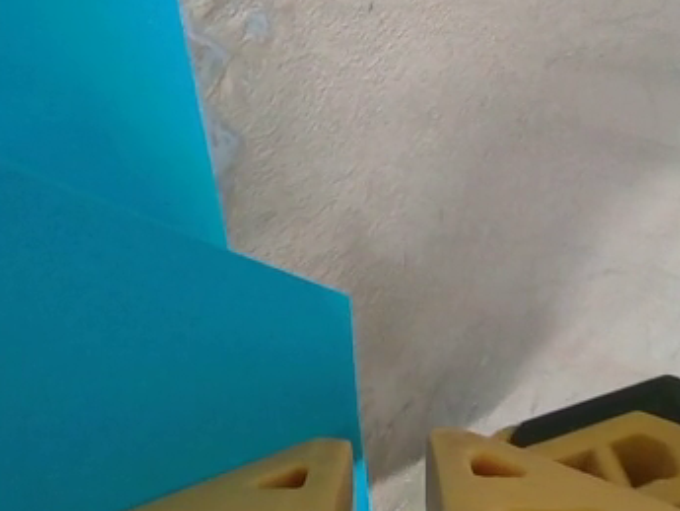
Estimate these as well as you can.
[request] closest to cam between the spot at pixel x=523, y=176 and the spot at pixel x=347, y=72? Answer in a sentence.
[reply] Of the spot at pixel x=523, y=176 and the spot at pixel x=347, y=72, the shallower in depth is the spot at pixel x=347, y=72.
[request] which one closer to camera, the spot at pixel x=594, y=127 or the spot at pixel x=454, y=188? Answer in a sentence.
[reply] When the spot at pixel x=594, y=127 and the spot at pixel x=454, y=188 are compared by distance to the camera, the closer is the spot at pixel x=454, y=188.
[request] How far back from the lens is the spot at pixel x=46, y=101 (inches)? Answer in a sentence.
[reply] The distance from the camera to the spot at pixel x=46, y=101 is 3.1 inches.
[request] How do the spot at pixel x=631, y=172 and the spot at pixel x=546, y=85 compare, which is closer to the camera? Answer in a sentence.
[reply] Of the spot at pixel x=631, y=172 and the spot at pixel x=546, y=85, the camera is closer to the spot at pixel x=546, y=85.
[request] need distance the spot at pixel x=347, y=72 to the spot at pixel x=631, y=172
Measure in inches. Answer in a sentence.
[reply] The Euclidean distance from the spot at pixel x=347, y=72 to the spot at pixel x=631, y=172 measures 6.0 inches.
